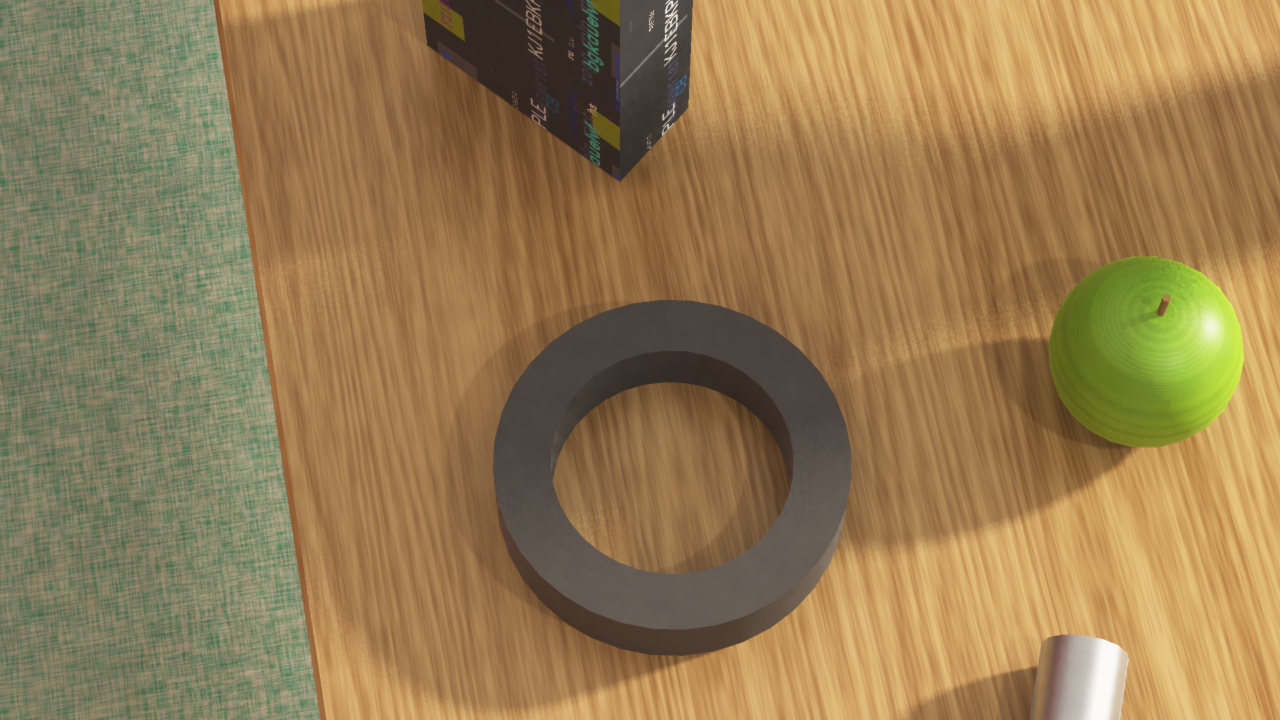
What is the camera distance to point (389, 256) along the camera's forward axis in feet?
3.06

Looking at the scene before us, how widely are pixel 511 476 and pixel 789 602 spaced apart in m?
0.10

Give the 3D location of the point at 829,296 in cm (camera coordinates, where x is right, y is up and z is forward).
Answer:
(6.3, 2.1, 92.9)

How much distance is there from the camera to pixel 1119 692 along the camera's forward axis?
85.0 cm

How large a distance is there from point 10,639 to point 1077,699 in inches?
36.17

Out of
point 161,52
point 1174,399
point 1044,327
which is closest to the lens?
point 1174,399

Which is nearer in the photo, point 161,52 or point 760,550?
point 760,550

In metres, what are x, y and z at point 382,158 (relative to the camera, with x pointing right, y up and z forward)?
(-0.087, 0.068, 0.950)

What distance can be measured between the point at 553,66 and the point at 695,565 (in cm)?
16.8

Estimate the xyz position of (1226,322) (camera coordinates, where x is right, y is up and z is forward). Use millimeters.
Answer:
(182, 12, 872)

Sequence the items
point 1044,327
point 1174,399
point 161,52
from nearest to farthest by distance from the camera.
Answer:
point 1174,399, point 1044,327, point 161,52

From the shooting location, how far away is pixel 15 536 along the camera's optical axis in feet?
5.39

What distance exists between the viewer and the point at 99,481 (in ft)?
5.44

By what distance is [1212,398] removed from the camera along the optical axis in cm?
86.9

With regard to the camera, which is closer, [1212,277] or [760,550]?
[760,550]

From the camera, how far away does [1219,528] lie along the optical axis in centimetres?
89.5

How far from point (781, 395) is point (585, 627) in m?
0.10

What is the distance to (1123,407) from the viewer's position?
86.7 centimetres

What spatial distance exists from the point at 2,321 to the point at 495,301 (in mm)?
845

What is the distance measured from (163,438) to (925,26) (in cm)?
81.0

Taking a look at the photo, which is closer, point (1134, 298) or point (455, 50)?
point (1134, 298)

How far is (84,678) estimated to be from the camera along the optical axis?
5.267 feet

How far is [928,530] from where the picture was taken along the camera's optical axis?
0.89m
